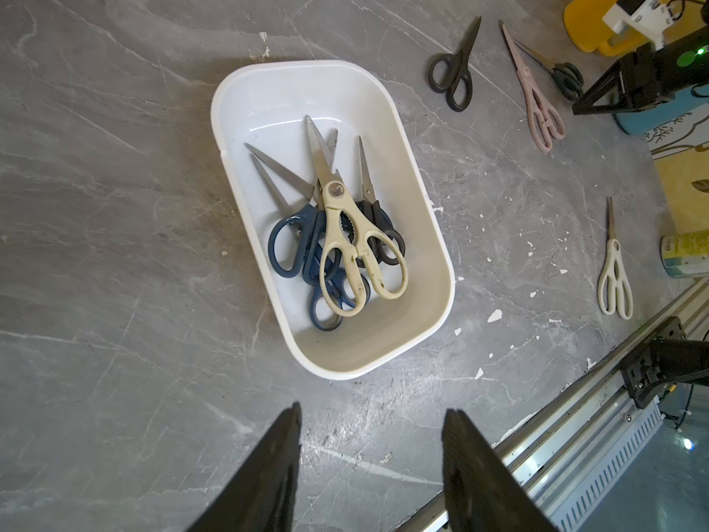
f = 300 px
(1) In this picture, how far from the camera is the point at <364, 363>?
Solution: Approx. 24 cm.
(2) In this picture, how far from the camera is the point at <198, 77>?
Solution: Approx. 28 cm.
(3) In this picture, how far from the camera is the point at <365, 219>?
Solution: Approx. 28 cm.
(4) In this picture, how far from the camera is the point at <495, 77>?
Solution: Approx. 44 cm.
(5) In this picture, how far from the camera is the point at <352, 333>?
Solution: Approx. 30 cm.
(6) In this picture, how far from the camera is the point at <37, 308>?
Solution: Approx. 22 cm.
